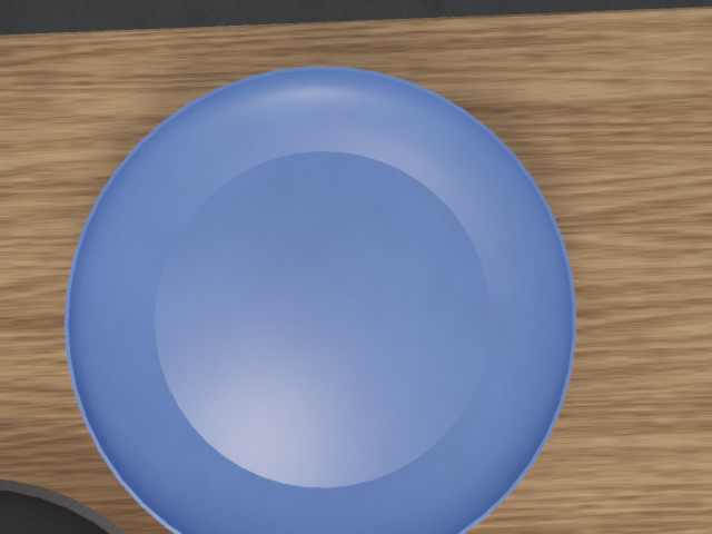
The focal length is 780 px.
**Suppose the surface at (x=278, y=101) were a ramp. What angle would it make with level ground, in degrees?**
33

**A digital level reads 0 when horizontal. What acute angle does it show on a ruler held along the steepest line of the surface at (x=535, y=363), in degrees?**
29

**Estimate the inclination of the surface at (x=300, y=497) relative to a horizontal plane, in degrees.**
20

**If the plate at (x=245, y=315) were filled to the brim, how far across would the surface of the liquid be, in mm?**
209

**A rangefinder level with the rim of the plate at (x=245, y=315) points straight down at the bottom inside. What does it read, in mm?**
20

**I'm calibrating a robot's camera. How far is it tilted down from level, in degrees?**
84

